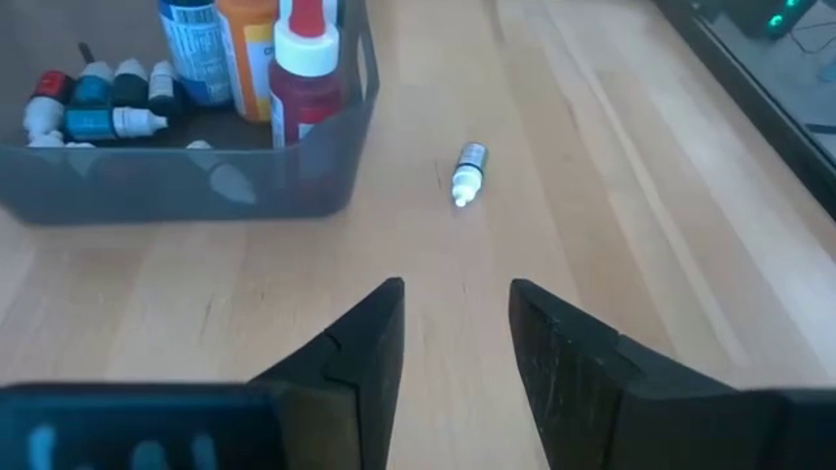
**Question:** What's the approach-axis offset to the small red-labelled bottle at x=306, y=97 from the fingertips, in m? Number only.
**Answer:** 0.101

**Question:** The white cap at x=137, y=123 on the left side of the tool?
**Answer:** yes

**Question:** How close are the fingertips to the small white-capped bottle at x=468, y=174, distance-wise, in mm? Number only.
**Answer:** 165

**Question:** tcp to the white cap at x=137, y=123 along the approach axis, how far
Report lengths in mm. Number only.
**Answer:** 147

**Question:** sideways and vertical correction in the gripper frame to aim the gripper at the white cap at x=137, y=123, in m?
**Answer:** 0.170 to the left / 0.032 up

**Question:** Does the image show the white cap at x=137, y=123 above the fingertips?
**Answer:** yes

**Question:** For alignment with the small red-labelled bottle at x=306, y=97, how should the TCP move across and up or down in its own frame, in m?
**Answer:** 0.060 to the left / 0.048 up

